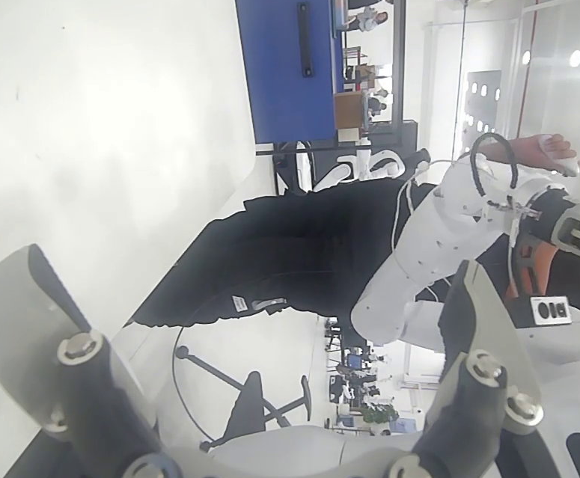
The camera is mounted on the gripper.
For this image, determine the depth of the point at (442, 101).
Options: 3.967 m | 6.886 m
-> 6.886 m
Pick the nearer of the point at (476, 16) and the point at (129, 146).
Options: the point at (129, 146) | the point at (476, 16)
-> the point at (129, 146)
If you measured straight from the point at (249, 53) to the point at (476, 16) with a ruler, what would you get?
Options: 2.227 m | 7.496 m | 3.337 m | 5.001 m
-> 7.496 m
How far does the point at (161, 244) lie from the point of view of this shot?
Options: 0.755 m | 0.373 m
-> 0.373 m
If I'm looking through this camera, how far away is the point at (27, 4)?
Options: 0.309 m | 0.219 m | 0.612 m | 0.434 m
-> 0.219 m
